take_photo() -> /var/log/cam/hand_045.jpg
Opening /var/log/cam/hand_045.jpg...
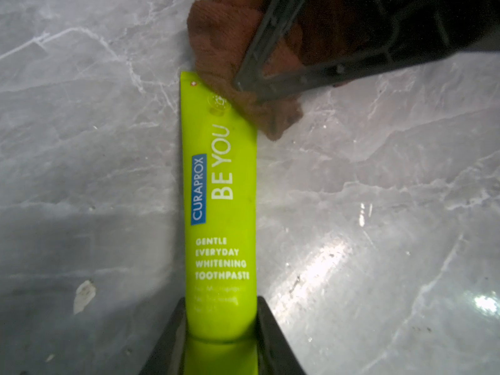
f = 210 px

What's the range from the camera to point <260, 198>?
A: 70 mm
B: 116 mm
B: 116 mm
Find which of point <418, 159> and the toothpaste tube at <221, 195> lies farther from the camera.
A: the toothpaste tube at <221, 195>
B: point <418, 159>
B: point <418, 159>
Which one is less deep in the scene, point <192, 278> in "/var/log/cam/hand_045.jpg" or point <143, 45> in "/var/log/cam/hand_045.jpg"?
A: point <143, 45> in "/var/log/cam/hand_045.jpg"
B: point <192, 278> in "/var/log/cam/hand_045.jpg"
B: point <192, 278> in "/var/log/cam/hand_045.jpg"
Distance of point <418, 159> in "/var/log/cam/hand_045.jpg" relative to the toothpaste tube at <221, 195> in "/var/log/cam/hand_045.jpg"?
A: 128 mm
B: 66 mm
A: 128 mm
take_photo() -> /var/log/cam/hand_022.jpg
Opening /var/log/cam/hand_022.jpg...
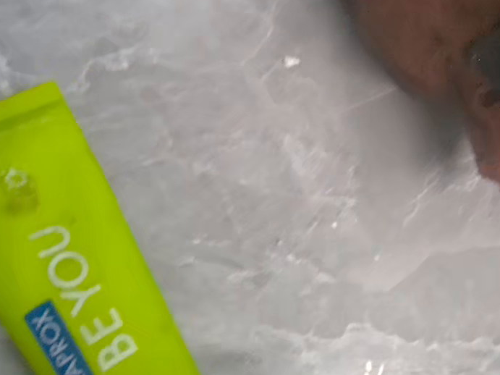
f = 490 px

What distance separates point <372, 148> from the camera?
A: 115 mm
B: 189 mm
B: 189 mm
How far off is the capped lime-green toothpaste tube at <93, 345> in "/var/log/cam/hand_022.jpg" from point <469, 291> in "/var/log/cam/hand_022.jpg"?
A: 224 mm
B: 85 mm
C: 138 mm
C: 138 mm
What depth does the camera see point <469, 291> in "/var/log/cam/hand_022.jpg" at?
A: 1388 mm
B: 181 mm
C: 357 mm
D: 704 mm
B: 181 mm
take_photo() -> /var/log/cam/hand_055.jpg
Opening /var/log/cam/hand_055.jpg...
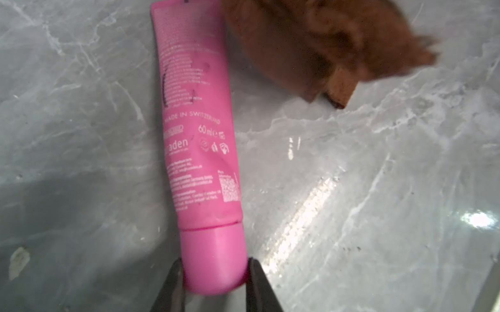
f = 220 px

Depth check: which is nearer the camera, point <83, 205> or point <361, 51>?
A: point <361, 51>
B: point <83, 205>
A: point <361, 51>
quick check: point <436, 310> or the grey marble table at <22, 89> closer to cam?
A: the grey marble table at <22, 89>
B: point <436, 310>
A: the grey marble table at <22, 89>
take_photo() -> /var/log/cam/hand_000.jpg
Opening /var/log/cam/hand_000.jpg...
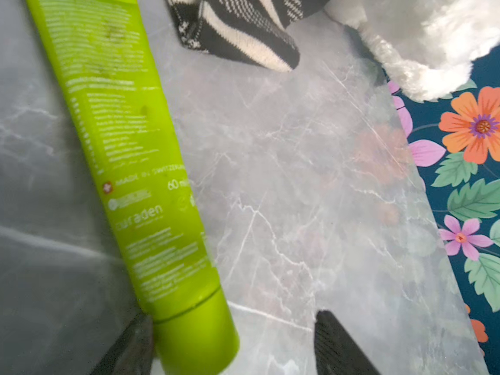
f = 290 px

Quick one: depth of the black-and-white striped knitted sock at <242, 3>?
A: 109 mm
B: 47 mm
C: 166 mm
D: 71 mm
C: 166 mm
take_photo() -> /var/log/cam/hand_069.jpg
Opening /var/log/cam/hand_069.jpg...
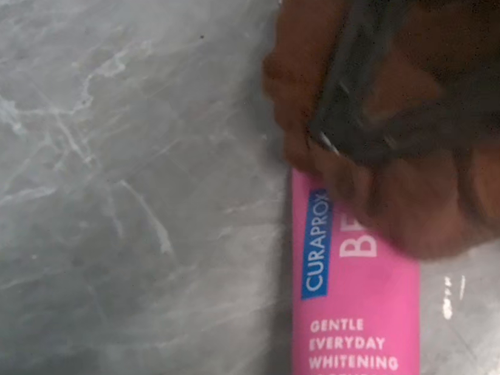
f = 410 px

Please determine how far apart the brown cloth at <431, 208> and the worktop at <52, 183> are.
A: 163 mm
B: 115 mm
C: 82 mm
B: 115 mm
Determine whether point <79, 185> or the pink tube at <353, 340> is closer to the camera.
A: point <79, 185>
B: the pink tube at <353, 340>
B: the pink tube at <353, 340>
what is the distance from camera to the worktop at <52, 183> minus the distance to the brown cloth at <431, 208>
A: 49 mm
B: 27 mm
A: 49 mm
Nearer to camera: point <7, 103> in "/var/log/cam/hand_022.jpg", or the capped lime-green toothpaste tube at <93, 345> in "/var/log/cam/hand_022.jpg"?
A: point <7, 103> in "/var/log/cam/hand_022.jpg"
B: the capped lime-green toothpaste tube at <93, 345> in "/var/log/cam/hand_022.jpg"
B: the capped lime-green toothpaste tube at <93, 345> in "/var/log/cam/hand_022.jpg"
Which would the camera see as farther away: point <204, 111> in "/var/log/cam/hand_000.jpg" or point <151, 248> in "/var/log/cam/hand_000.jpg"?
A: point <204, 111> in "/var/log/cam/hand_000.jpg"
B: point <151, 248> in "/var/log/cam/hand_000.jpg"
A: point <204, 111> in "/var/log/cam/hand_000.jpg"
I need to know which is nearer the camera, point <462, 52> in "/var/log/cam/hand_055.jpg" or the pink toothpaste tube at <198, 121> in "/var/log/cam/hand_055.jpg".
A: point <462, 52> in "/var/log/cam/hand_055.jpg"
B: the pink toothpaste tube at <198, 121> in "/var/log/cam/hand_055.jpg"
B: the pink toothpaste tube at <198, 121> in "/var/log/cam/hand_055.jpg"
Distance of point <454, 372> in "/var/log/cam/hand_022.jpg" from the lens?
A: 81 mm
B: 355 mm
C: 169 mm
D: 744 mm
C: 169 mm
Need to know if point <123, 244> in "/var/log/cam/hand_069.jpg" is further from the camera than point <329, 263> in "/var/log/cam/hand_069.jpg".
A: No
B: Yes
B: Yes
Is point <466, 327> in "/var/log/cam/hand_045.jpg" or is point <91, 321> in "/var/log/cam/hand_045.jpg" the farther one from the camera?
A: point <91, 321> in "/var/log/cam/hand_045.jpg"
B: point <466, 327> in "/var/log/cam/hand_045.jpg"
B: point <466, 327> in "/var/log/cam/hand_045.jpg"
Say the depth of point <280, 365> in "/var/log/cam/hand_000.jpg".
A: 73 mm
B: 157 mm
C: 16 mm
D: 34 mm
B: 157 mm
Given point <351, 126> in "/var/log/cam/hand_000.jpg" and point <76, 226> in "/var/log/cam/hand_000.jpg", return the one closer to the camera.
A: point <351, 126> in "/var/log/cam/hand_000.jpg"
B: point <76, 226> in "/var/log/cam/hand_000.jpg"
B: point <76, 226> in "/var/log/cam/hand_000.jpg"
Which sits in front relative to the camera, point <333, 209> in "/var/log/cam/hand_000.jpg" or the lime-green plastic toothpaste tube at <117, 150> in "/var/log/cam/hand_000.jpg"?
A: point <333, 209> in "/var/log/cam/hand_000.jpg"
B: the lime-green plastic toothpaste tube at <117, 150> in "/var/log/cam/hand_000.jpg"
B: the lime-green plastic toothpaste tube at <117, 150> in "/var/log/cam/hand_000.jpg"
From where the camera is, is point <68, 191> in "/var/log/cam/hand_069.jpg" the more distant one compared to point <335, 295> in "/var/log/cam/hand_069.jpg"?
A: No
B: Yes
B: Yes
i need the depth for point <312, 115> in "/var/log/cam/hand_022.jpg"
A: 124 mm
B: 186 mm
B: 186 mm
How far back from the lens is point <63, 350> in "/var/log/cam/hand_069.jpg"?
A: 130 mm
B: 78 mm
A: 130 mm
